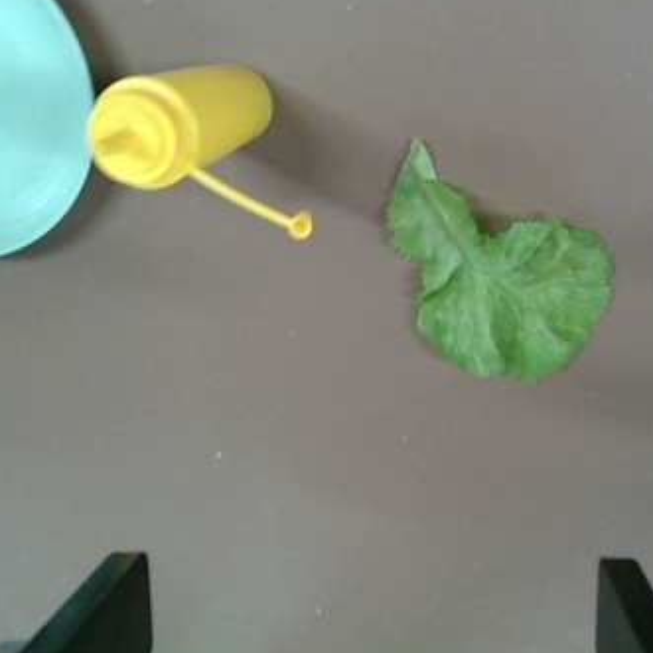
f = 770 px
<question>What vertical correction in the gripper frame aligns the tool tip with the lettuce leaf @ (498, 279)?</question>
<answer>Go 3.5 cm up.</answer>
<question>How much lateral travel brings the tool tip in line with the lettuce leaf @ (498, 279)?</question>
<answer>5.5 cm right, more or less.</answer>
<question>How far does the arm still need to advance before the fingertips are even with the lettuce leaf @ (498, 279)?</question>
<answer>31.8 cm or so.</answer>
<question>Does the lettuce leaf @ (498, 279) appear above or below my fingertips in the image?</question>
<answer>The lettuce leaf @ (498, 279) appears above the fingertips in the image.</answer>
